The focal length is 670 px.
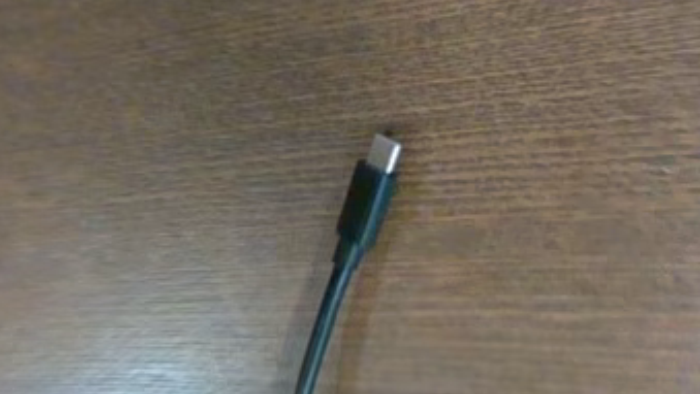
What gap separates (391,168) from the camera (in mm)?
151

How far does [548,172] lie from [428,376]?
0.191ft

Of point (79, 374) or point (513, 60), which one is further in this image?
point (79, 374)

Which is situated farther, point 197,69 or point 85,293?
point 85,293

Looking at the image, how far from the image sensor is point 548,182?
14.4 cm

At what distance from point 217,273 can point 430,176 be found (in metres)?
0.07

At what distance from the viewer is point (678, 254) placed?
0.14m

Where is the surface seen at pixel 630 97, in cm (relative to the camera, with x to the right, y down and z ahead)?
(5.5, -1.9, 13.4)

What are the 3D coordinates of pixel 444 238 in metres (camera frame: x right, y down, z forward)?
(0.022, 0.010, 0.155)

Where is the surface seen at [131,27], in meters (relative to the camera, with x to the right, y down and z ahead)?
(-0.058, -0.045, 0.180)

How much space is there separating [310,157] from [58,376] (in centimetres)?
12.5

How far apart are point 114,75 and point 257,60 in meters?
0.05

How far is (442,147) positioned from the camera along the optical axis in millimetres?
151

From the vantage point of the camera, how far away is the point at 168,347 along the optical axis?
0.647 feet

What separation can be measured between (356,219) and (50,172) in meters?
0.10

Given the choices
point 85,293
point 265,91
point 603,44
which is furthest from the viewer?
point 85,293

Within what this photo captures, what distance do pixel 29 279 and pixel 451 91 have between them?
0.15m

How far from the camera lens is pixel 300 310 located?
0.576 ft

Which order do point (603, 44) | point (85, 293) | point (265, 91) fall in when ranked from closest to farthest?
point (603, 44) → point (265, 91) → point (85, 293)

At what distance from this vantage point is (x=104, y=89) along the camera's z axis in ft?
0.62

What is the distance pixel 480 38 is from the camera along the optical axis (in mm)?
144

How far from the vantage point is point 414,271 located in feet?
0.53
